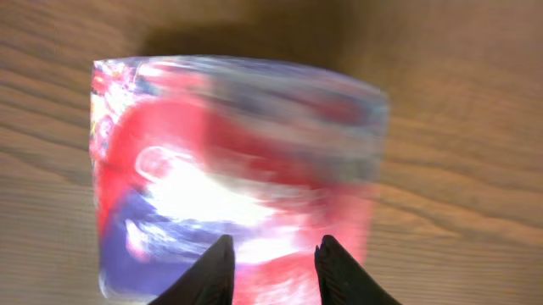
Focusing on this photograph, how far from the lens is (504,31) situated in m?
0.192

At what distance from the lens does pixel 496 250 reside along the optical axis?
9.10 inches

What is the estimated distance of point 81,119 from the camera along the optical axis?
0.546 feet

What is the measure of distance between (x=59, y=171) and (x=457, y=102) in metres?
0.273

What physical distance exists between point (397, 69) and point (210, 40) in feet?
0.409

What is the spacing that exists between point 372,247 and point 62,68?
242mm

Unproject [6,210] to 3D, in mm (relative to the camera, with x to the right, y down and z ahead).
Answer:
(-168, 36, 172)

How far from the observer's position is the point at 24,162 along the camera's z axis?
0.548ft

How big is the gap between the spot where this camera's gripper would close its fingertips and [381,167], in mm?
134

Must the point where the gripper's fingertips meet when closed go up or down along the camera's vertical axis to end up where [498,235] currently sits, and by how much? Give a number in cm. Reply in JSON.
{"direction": "down", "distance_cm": 3.5}

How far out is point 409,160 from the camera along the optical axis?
203 millimetres

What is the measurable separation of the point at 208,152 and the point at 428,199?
0.179 meters

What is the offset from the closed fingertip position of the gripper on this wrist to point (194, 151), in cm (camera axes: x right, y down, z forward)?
(-3.2, -3.5, 1.9)

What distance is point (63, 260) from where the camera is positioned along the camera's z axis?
0.183 metres

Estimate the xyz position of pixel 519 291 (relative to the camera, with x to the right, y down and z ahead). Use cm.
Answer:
(22.0, 12.4, 24.4)

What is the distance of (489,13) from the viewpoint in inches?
7.38

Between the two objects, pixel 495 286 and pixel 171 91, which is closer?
pixel 171 91

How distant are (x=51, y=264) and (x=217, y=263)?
17.4 cm

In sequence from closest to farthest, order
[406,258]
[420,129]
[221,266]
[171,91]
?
[221,266]
[171,91]
[420,129]
[406,258]

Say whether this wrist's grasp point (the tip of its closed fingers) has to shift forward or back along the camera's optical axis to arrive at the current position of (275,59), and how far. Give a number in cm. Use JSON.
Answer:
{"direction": "forward", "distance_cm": 8.0}

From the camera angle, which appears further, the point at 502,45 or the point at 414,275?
the point at 414,275

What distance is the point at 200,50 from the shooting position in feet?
0.550

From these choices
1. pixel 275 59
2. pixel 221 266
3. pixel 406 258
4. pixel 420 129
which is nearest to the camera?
pixel 221 266

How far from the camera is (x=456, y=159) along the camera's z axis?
0.208 metres

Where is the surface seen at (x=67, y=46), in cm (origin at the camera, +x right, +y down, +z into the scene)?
(-11.9, -6.2, 15.7)

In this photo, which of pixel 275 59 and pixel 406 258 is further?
pixel 406 258

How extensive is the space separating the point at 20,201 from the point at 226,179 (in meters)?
0.152
